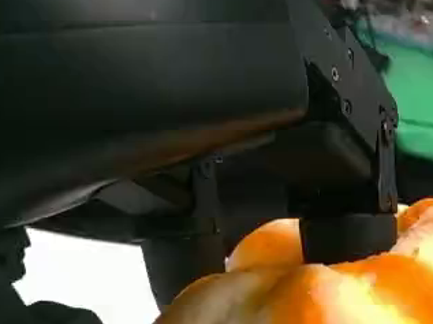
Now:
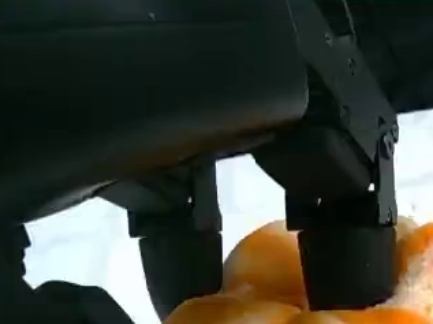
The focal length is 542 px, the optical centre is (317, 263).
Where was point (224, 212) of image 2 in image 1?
hidden
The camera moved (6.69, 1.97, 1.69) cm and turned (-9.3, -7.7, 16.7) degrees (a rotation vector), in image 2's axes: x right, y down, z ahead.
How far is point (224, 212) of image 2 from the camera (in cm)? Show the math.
Match in image 1: hidden, so can't triangulate
Depth by eye ≈ 38.4 cm
